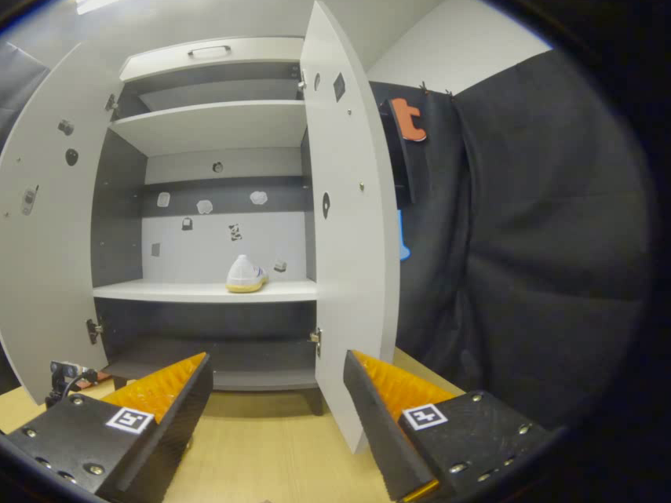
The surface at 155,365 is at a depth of 37 centimeters.
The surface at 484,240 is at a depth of 95 centimeters.
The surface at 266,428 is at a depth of 37 centimeters.
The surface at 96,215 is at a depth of 35 centimeters.
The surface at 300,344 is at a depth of 59 centimeters.
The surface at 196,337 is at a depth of 57 centimeters.
